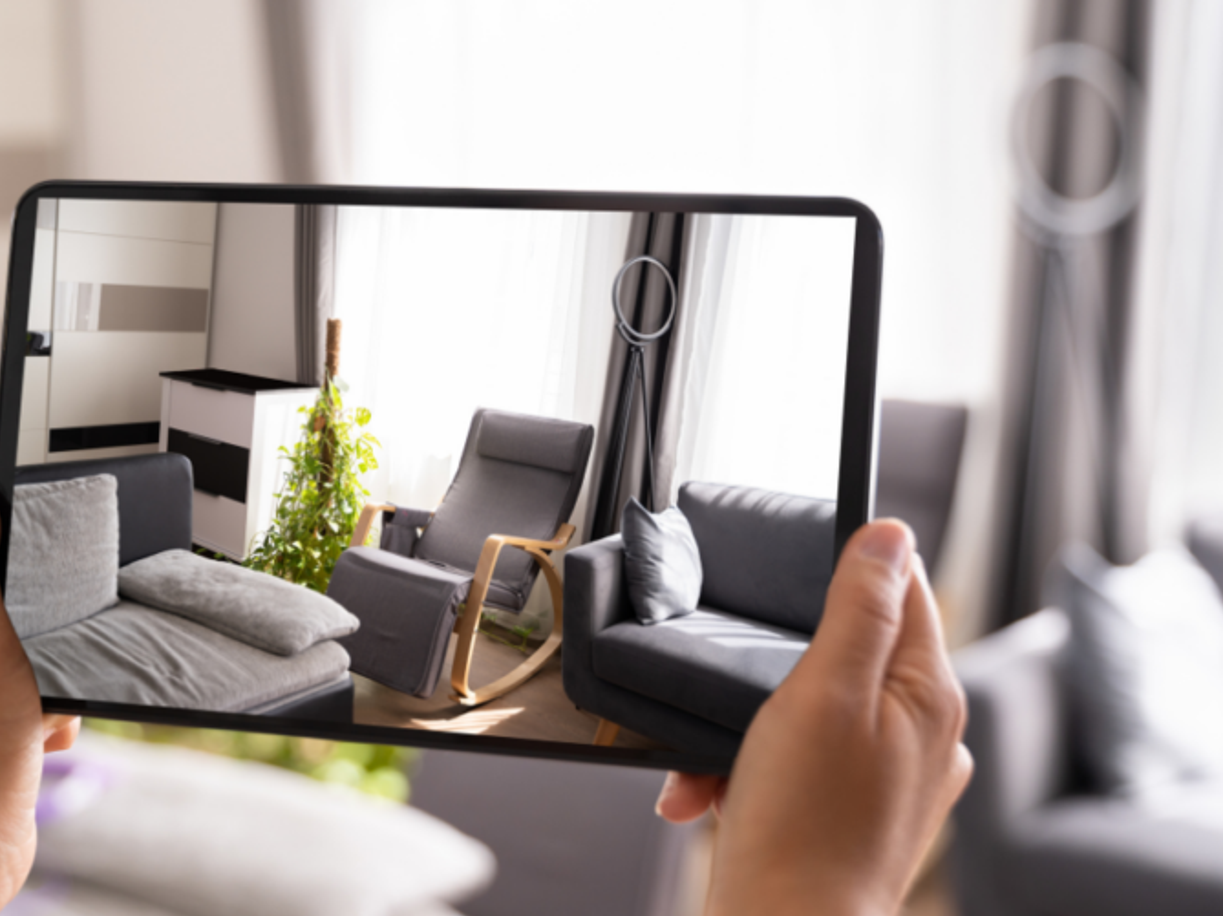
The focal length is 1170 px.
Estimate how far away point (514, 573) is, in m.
0.780
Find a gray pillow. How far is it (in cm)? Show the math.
Position in the image: (1152, 670)
Edge pixels: (1094, 551), (1187, 777)
Apparent size = sqrt((1187 - 1094)**2 + (777 - 551)**2) = 244 px
Real size ~ 40.0 cm
Depth = focal length * real size / apparent size = 1170 * 40.0 / 244 = 191.8 cm
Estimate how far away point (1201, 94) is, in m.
2.300
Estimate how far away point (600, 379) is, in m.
0.763
